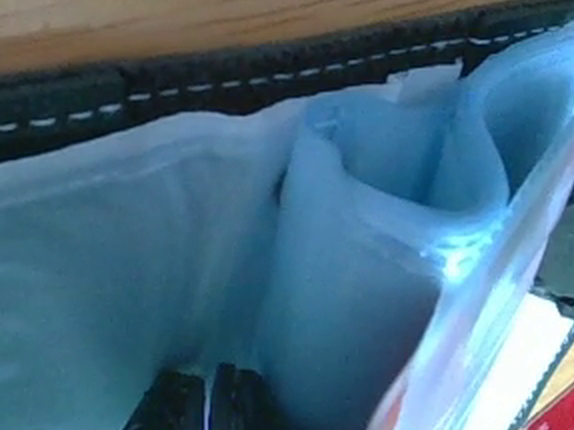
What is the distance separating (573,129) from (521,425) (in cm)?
11.0

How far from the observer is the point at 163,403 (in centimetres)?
8.3

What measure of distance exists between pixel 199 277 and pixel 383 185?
21mm

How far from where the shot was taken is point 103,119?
2.54 inches

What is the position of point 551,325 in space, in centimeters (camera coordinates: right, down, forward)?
(4.9, 2.0, 15.4)

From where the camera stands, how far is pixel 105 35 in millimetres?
63

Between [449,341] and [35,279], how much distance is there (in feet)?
0.144

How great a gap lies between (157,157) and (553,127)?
0.051 meters

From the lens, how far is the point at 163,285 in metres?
0.078

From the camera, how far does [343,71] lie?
7.8cm

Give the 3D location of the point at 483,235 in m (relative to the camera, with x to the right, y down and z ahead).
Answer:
(0.018, 0.002, 0.076)

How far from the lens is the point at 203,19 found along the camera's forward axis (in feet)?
0.221

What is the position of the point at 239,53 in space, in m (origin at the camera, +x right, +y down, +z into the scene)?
(-0.004, -0.015, 0.071)

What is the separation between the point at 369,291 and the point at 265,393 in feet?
0.058

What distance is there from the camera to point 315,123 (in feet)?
0.249

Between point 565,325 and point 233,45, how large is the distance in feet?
0.366

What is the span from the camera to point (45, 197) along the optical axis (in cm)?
6.5

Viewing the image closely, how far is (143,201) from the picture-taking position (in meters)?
0.071
